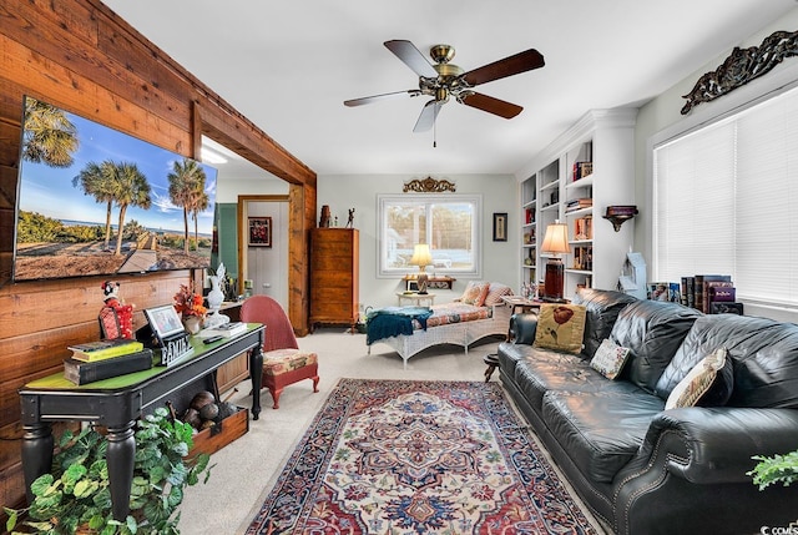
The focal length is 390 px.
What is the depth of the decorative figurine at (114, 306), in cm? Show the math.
Opposite edges: (116, 281), (114, 338)
True span ≈ 26.5 cm
Apparent span = √((116 - 114)² + (338 - 281)²) = 57 px
Depth = focal length · true span / apparent span = 390 · 26.5 / 57 = 181.3 cm
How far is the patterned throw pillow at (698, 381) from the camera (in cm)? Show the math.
Opposite edges: (668, 395), (731, 395)
True span ≈ 26.6 cm
Apparent span = 731 - 668 = 63 px
Depth = focal length · true span / apparent span = 390 · 26.6 / 63 = 164.7 cm
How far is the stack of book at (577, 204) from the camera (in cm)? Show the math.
Opposite edges: (565, 207), (592, 201)
True span ≈ 29.4 cm
Apparent span = √((592 - 565)² + (207 - 201)²) = 28 px
Depth = focal length · true span / apparent span = 390 · 29.4 / 28 = 409.5 cm
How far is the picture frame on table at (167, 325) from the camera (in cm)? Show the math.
Opposite edges: (157, 306), (171, 338)
True span ≈ 17.7 cm
Apparent span = √((171 - 157)² + (338 - 306)²) = 35 px
Depth = focal length · true span / apparent span = 390 · 17.7 / 35 = 197.2 cm
